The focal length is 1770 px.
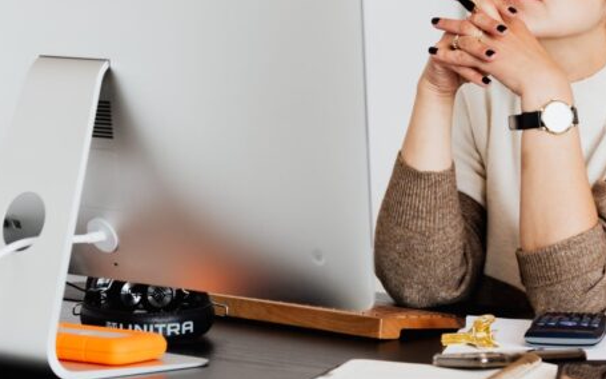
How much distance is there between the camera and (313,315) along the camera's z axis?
5.99 ft

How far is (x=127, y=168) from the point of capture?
164 cm

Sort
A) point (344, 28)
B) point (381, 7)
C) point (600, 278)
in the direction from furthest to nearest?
point (381, 7) > point (600, 278) > point (344, 28)

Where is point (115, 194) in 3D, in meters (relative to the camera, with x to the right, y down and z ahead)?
(-0.17, 0.00, 1.66)

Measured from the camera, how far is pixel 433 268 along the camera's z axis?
1954mm

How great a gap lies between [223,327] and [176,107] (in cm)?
35

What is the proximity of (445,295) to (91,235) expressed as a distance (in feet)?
1.54

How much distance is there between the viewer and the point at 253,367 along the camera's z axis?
162 cm

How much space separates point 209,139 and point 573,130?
0.47 metres

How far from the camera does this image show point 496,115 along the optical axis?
2.11 metres

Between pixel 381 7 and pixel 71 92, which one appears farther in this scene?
pixel 381 7

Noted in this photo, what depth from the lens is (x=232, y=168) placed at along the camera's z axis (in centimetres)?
157

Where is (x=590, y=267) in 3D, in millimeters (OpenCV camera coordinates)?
(295, 80, 1810)

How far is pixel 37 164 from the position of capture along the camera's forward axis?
5.32ft

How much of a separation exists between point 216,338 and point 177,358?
13 cm

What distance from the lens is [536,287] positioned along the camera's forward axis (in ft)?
6.02

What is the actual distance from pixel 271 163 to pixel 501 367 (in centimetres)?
27

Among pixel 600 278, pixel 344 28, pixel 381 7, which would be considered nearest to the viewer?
pixel 344 28

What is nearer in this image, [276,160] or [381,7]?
[276,160]

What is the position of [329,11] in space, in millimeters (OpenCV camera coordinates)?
(22, -148, 1471)

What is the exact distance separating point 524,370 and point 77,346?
417 mm

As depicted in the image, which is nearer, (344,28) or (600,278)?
(344,28)

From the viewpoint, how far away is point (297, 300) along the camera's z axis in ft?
5.25
